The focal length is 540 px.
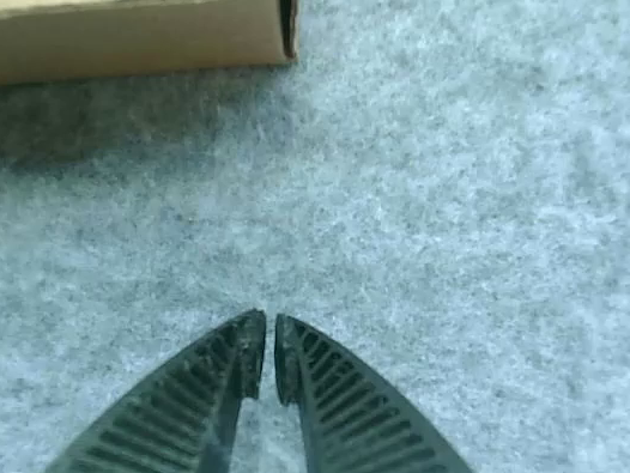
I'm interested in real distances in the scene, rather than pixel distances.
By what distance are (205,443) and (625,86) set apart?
13.3 centimetres

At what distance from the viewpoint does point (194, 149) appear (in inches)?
5.62

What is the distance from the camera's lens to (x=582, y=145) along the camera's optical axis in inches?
5.50

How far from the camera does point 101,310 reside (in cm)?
13.8

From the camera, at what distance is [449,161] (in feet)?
0.46

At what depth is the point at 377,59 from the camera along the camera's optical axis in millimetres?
144

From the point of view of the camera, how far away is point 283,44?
13.5 cm

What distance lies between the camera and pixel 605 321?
13.4 cm

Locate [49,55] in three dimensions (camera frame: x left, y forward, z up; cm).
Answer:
(6.3, 12.8, 4.3)

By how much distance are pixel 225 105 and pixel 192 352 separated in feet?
0.22

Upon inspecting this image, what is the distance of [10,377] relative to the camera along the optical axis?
13.6 cm

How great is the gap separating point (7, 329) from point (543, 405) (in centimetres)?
13.5

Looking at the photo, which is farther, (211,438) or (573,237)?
(573,237)

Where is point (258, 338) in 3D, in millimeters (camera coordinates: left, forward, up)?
(12, 116, -22)

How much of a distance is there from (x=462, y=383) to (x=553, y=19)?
98mm

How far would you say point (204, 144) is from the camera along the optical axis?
5.63 inches

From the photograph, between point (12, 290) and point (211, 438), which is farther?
point (12, 290)

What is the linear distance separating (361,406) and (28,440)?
90 mm

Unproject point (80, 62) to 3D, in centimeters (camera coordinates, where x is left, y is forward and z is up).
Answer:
(5.9, 13.4, 4.3)

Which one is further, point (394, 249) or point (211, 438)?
point (394, 249)

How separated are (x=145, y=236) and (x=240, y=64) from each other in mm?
52
